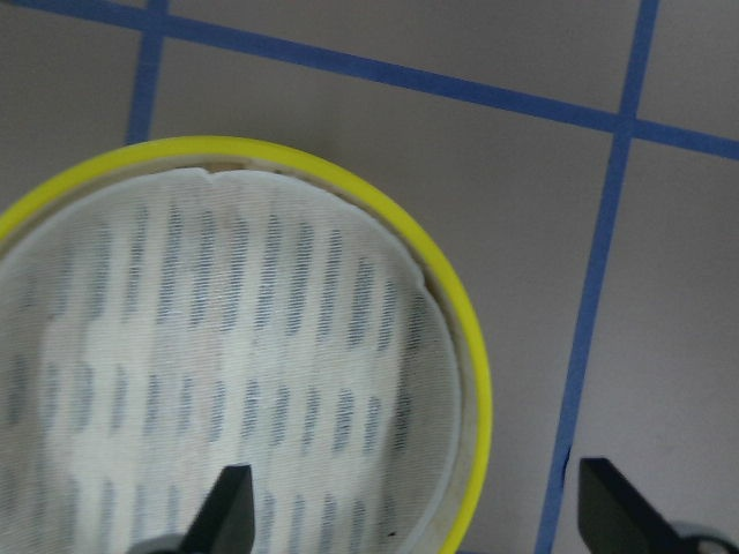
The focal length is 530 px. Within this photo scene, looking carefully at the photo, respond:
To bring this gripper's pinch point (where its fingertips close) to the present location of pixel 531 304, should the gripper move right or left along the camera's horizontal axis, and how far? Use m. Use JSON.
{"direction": "right", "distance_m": 0.069}

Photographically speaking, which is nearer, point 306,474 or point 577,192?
point 306,474

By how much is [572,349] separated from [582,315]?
0.018 metres

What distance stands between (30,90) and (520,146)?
0.229 meters

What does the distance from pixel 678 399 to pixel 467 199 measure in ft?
0.524

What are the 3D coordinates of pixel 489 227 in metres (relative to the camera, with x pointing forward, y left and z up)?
(0.268, -0.056, 0.023)

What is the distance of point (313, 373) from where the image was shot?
9.47 inches

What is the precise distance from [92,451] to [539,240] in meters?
0.229

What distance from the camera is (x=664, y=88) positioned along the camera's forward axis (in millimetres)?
272

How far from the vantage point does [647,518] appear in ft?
0.369

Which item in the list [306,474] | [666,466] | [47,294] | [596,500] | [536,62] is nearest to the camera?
[596,500]

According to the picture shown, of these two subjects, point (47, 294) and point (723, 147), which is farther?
point (723, 147)

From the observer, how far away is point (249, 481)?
14.1 cm

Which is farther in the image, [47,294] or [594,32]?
[594,32]

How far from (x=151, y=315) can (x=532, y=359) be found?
0.185m

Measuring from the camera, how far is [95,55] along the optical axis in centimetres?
24.0

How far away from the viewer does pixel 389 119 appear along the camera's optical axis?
0.257 meters

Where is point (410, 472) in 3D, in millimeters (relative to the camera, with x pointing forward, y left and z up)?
(255, -16, -95)

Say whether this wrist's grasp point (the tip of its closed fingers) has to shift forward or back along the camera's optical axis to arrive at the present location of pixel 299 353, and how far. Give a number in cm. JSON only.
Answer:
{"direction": "forward", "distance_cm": 7.9}

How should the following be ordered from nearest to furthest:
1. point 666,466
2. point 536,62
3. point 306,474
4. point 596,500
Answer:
point 596,500 < point 306,474 < point 536,62 < point 666,466

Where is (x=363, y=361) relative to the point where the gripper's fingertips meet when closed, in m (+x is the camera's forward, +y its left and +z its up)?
(0.086, 0.017, 0.019)

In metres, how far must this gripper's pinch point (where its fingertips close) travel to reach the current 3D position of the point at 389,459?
0.096

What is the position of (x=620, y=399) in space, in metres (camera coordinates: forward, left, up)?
(0.283, -0.130, -0.067)

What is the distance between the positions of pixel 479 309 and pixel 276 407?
0.362 ft

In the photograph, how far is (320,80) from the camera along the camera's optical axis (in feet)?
0.827

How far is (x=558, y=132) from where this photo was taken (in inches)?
10.54

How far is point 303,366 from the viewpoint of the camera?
0.239 meters
